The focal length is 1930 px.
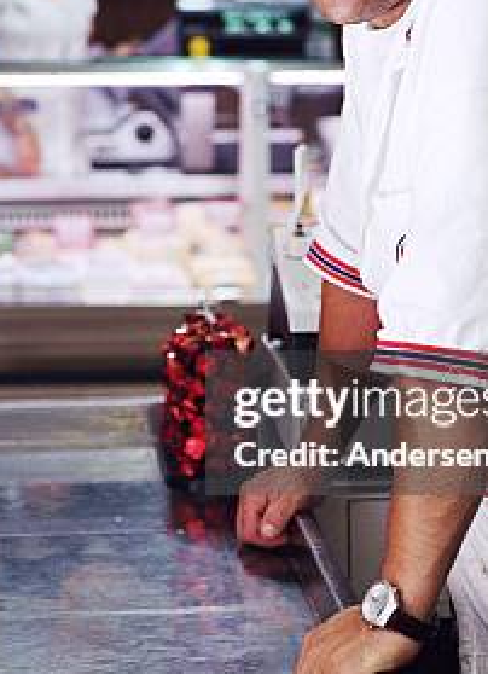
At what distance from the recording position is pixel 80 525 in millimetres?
2406

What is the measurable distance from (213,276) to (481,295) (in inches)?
138

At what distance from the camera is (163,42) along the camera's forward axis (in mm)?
6860

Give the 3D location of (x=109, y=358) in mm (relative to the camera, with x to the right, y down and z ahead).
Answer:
(-362, 58, 5245)

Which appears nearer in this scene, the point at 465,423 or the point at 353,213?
the point at 465,423

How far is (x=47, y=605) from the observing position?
210cm

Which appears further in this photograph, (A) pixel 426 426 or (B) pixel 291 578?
(B) pixel 291 578

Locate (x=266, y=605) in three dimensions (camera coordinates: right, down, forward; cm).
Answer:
(2, 29, 209)

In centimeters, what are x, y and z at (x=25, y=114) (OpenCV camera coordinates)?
(-59, -60, 522)

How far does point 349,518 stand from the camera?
8.08ft

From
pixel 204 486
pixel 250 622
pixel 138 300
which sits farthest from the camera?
pixel 138 300

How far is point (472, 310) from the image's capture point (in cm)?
171

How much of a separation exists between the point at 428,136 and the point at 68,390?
354 centimetres

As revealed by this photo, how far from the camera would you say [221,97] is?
5220mm

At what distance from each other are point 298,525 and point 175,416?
0.93ft

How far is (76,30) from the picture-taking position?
22.2ft

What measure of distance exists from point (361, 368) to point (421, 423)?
0.62 metres

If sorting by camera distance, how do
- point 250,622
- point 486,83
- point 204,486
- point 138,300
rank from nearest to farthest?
point 486,83, point 250,622, point 204,486, point 138,300

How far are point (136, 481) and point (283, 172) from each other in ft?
9.22

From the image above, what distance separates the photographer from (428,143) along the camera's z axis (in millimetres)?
1739

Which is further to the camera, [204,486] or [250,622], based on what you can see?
[204,486]

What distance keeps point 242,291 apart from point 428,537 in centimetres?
350

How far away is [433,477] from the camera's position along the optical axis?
5.76 ft
